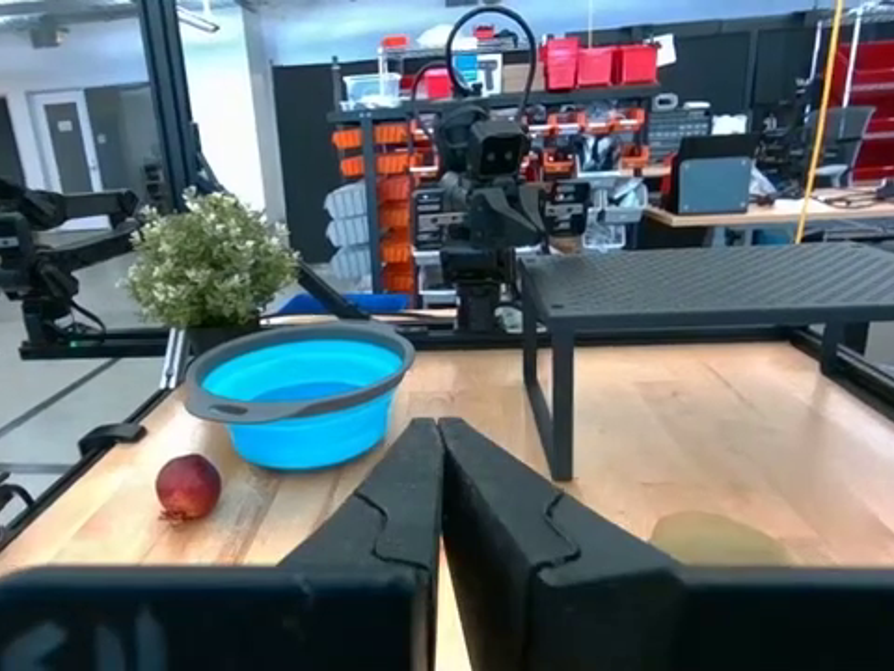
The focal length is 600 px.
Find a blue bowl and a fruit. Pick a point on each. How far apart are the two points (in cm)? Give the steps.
Blue bowl: at (295, 383), depth ≈ 60.9 cm
Fruit: at (189, 476), depth ≈ 44.5 cm
Offset in the image plane ≈ 8.1 cm
Depth offset = 60.9 − 44.5 = 16.4 cm
Total distance = √(offset in the image plane² + depth offset²) = √(8.1² + 16.4²) = 18.3 cm
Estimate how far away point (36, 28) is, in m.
4.461
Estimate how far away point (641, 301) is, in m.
0.443
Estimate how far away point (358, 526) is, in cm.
6.5
